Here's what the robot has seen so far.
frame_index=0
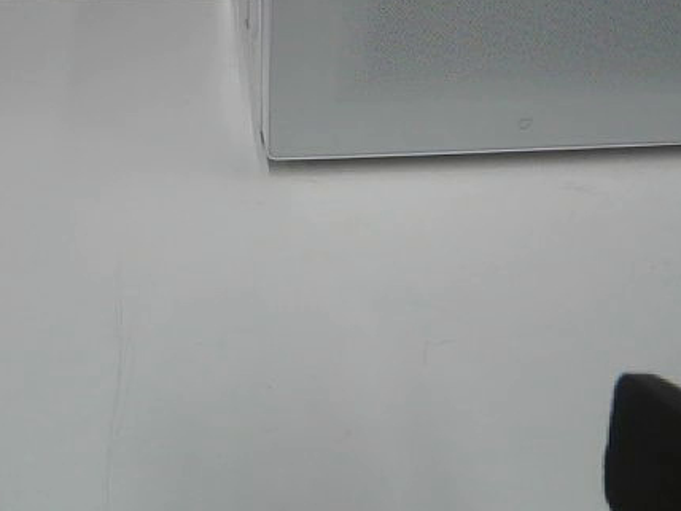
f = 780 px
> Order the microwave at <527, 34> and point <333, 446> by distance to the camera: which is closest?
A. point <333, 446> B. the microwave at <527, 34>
A
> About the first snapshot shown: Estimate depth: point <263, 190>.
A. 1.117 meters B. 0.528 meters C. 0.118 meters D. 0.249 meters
B
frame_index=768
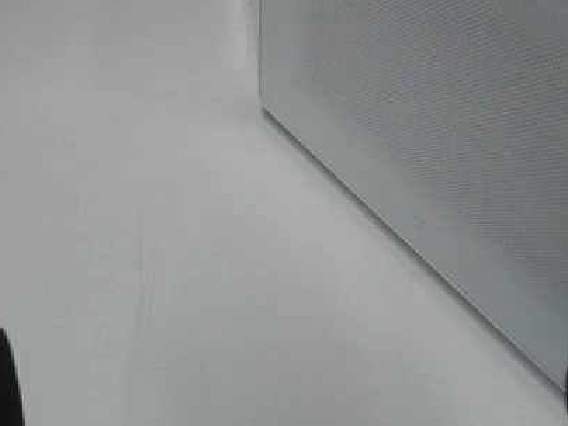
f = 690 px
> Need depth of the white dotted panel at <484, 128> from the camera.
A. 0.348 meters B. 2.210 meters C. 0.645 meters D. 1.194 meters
A
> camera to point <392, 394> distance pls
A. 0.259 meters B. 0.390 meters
B
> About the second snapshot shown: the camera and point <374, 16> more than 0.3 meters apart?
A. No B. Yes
B
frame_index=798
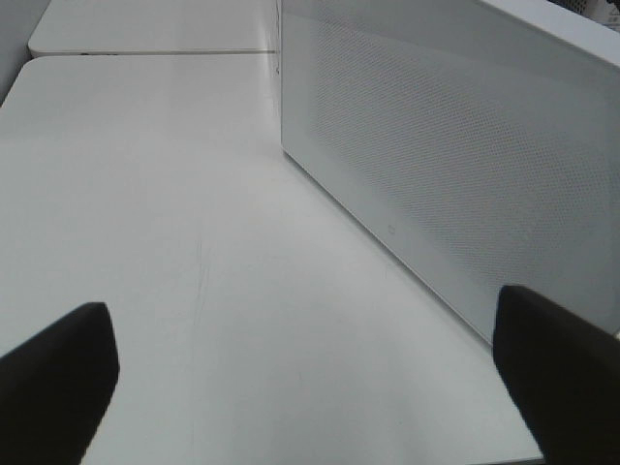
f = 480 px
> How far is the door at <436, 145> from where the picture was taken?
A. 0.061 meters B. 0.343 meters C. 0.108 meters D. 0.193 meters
B
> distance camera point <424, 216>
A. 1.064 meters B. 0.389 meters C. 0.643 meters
B
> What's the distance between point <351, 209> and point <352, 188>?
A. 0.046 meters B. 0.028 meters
B
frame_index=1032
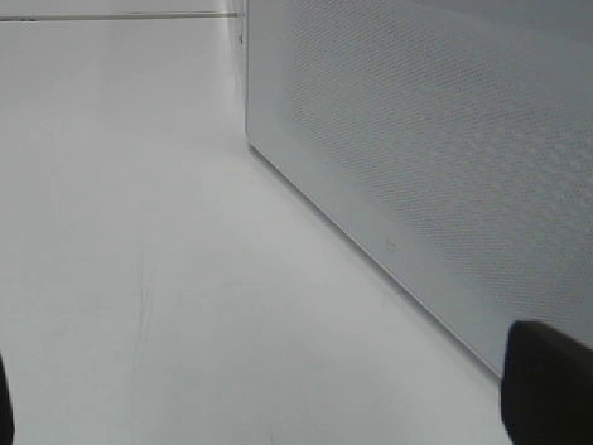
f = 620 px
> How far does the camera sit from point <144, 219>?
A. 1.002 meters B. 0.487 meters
B
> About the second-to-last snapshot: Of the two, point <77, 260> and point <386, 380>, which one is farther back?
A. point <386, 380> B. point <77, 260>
B
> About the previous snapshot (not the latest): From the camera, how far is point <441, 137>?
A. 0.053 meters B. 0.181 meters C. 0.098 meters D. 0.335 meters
D
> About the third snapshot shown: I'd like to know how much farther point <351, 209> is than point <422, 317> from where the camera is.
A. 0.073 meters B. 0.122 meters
A
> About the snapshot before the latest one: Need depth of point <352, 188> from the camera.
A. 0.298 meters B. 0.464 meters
B
